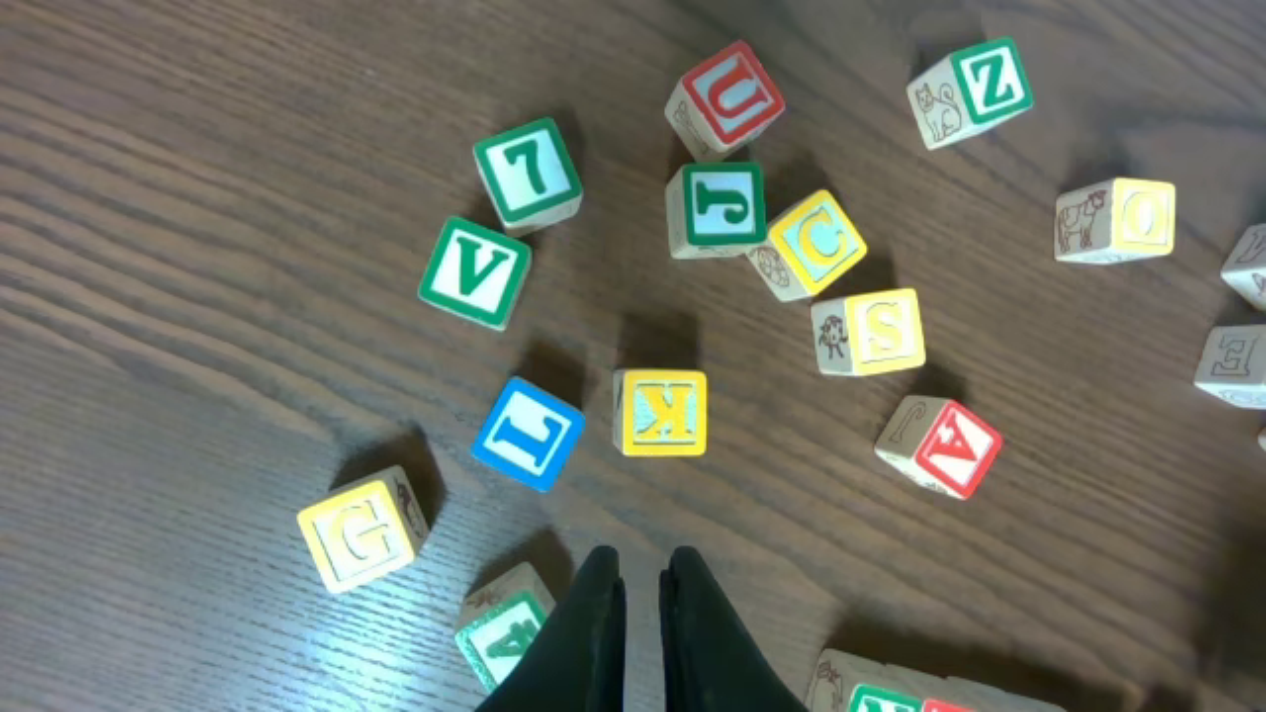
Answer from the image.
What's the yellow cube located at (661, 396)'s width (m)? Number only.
0.032
